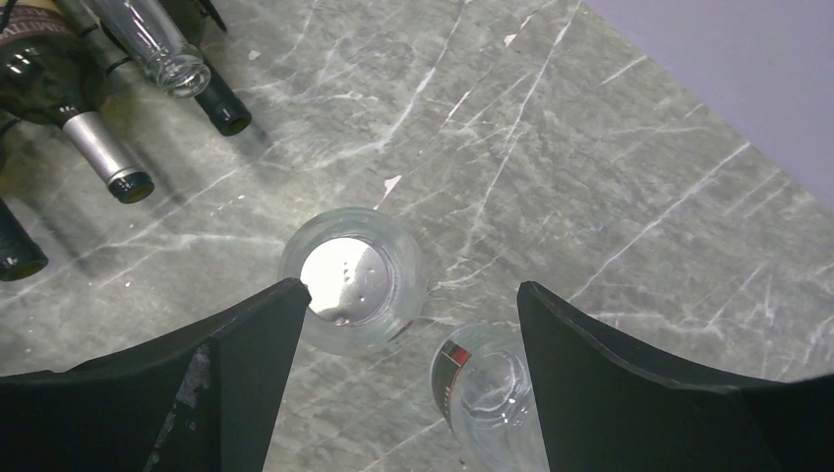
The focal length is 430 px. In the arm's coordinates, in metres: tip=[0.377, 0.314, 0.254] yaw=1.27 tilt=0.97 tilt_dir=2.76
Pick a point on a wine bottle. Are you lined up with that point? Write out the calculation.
Wine bottle: at (25, 260)
Spot straight below the gripper: (387, 280)
Gap right in the image ≈ -0.262 m
Gap up in the image ≈ 0.014 m
Image right, in the arm's axes = (cos(yaw), sin(yaw)) = (cos(1.27), sin(1.27)) = (0.296, 0.955)
Image up, in the arm's axes = (-sin(yaw), cos(yaw)) = (-0.955, 0.296)
Move = gap right · image right + gap up · image up = -0.262 · (0.296, 0.955) + 0.014 · (-0.955, 0.296) = (-0.091, -0.246) m
New position = tip + move = (0.377, 0.314) + (-0.091, -0.246) = (0.286, 0.068) m
Length of the move = √((-0.091)² + (-0.246)²) = 0.262 m
Lined up (within 0.02 m)? 0.262 ≥ 0.02, so no
